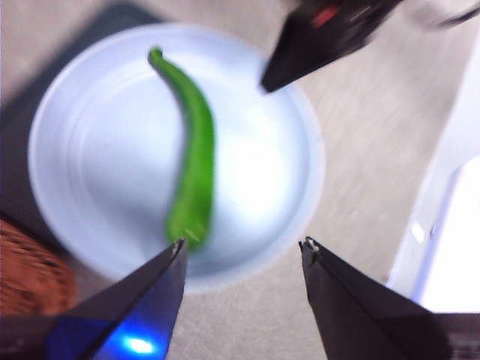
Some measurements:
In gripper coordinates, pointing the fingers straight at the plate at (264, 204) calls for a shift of 1.9 centimeters to the right and 7.2 centimeters down.
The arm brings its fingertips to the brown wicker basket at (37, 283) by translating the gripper 16.1 centimeters to the left, 9.6 centimeters down and 10.6 centimeters forward.
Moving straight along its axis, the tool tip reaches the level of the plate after 20.0 centimeters.
